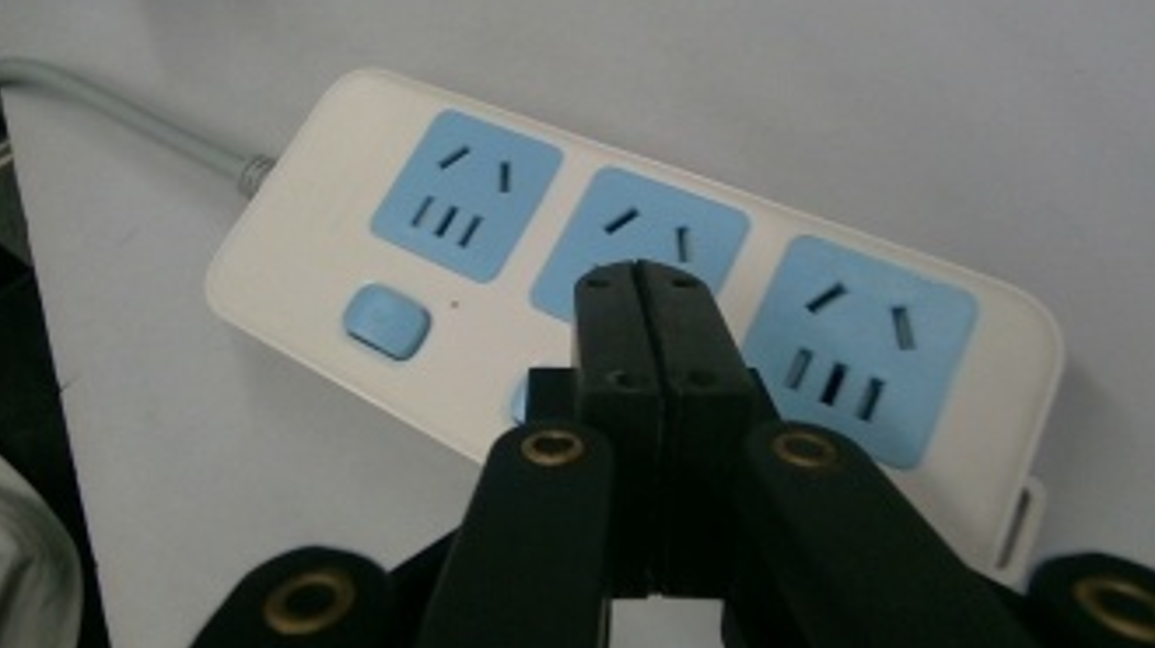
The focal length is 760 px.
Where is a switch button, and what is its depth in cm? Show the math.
Position in the image: (386, 320)
Edges: (373, 348), (400, 295)
Size in pixels = √((400 − 373)² + (348 − 295)²) = 59 px
Real size ≈ 1.2 cm
Distance = focal length × real size ÷ size in pixels = 760 × 1.2 ÷ 59 = 15.5 cm
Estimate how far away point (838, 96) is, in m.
0.186
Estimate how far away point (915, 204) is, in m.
0.170
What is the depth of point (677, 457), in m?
0.072
